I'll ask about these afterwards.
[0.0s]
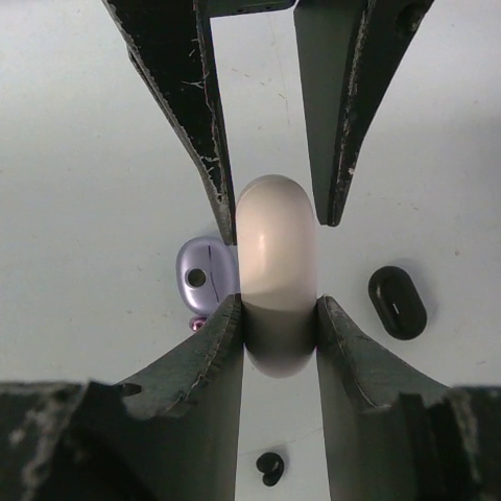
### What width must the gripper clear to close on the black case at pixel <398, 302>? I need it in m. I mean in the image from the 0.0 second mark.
0.040

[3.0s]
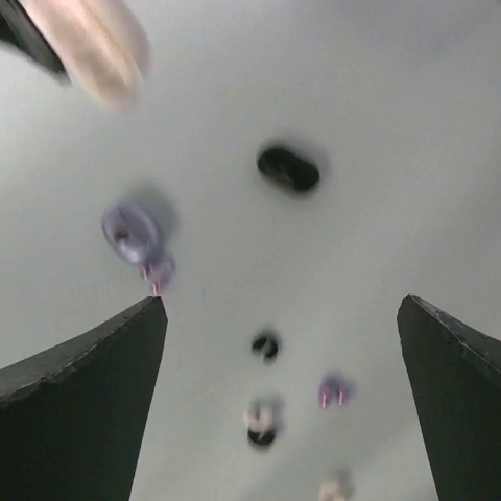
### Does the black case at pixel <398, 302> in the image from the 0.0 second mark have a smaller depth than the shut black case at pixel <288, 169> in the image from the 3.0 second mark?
yes

